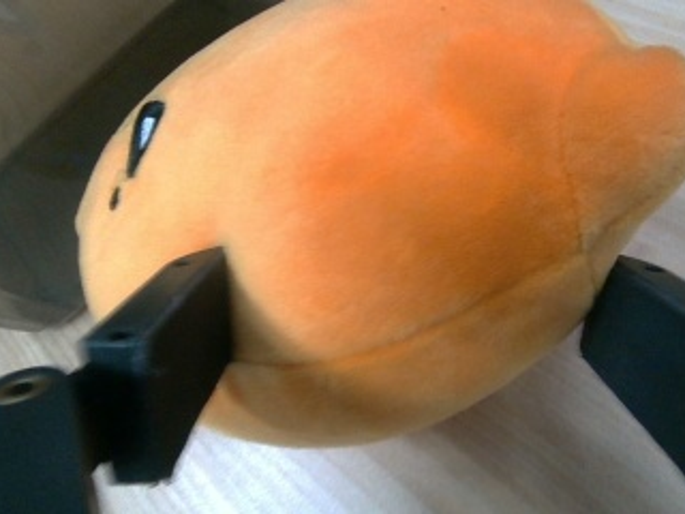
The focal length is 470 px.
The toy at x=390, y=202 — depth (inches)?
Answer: 3.2 inches
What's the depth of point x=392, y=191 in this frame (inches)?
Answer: 3.2 inches
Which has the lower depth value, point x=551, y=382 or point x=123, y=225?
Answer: point x=123, y=225
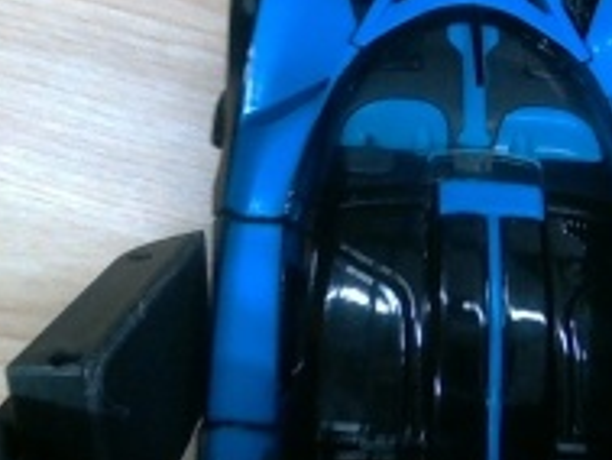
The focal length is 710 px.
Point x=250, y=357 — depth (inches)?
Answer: 3.1 inches
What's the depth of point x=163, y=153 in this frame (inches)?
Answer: 4.6 inches
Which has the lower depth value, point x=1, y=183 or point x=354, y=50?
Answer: point x=354, y=50
